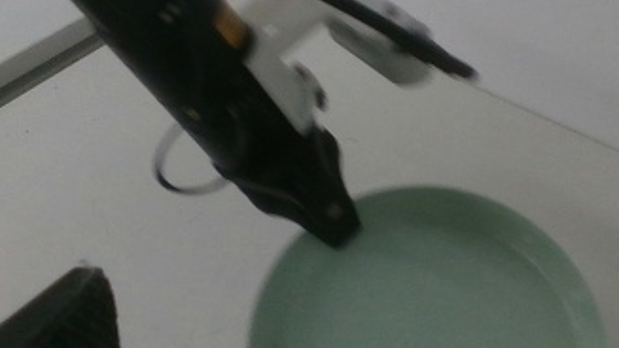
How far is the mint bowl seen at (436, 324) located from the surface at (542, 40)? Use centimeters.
About 27.6 centimeters

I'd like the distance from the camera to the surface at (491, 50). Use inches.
About 27.5 inches

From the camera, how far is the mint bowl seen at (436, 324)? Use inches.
About 19.0 inches

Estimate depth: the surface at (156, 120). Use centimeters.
About 73.9 centimeters

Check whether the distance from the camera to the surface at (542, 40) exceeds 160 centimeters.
No

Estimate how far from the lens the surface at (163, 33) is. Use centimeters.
About 36.6 centimeters

